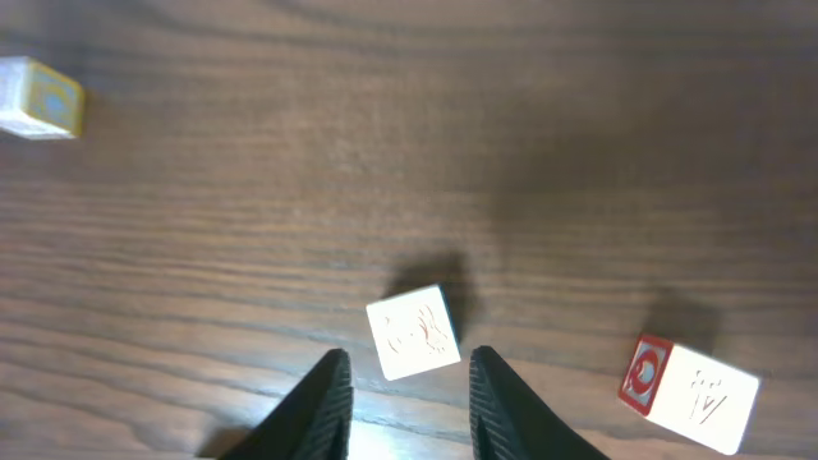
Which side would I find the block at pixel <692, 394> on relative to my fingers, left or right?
right
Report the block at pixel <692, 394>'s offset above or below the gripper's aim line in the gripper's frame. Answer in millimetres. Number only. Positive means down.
46
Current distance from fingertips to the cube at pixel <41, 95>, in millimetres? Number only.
240
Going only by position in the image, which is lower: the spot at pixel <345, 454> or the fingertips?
the spot at pixel <345, 454>
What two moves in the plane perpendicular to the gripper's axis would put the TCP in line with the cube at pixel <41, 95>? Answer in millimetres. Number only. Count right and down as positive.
(-186, -46)
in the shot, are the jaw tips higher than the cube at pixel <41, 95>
no
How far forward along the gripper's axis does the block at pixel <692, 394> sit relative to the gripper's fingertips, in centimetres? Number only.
3.9
